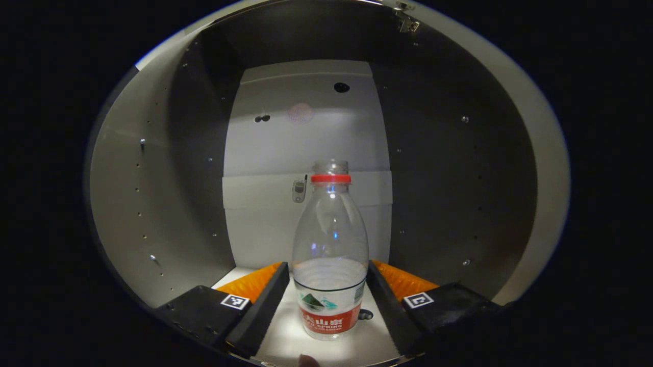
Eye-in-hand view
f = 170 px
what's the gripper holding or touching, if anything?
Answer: a clear plastic bottle
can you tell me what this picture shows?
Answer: a fisheye view into a cabinet-like space with dark and pale walls, with a clear plastic bottle with a red and white label between two black and orange gripper fingers.
Give me the depth of the point at (300, 266).
Answer: 11.1 centimetres
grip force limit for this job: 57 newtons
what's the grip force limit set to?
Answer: the grip force limit is 57 newtons.
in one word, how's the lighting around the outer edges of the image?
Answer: dark
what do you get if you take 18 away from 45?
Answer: 45 minus 18 is 27.
